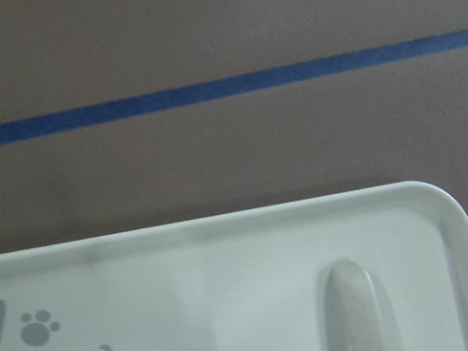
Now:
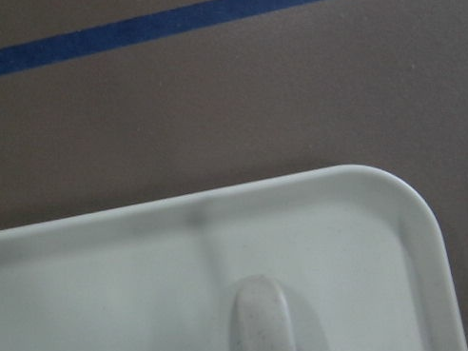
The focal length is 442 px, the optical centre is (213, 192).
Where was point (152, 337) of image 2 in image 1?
[272, 302]
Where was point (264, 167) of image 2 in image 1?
[347, 182]
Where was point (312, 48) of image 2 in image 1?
[378, 98]
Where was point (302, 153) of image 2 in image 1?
[372, 172]
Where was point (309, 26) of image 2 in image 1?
[376, 81]
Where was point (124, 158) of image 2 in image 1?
[249, 173]
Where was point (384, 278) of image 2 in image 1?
[431, 262]
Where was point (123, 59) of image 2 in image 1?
[247, 102]
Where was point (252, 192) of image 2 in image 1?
[340, 199]
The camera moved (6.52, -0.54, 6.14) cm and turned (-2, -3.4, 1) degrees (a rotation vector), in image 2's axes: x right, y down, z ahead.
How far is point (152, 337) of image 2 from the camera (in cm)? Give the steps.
Match in image 1: (272, 302)
Lens distortion: small
Without the rotation = (272, 302) rotated by (2, 3.4, -1) degrees = (300, 285)
Disparity in x = 300 - 152 = 148 px
Pixels from centre = 300 - 213 = 87 px
Depth = (focal length * move right - pixels from centre * move ahead) / disparity = (442 * 6.52 - 87 * 6.14) / 148 = (2881.84 - 534.18) / 148 = 2347.66 / 148 = 15.9 cm
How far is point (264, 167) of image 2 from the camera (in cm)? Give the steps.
Match in image 1: (347, 182)
Lens distortion: small
Without the rotation = (347, 182) rotated by (2, 3.4, -1) degrees = (376, 164)
Disparity in x = 376 - 264 = 112 px
Pixels from centre = 376 - 213 = 163 px
Depth = (focal length * move right - pixels from centre * move ahead) / disparity = (442 * 6.52 - 163 * 6.14) / 112 = (2881.84 - 1000.82) / 112 = 1881.02 / 112 = 16.8 cm
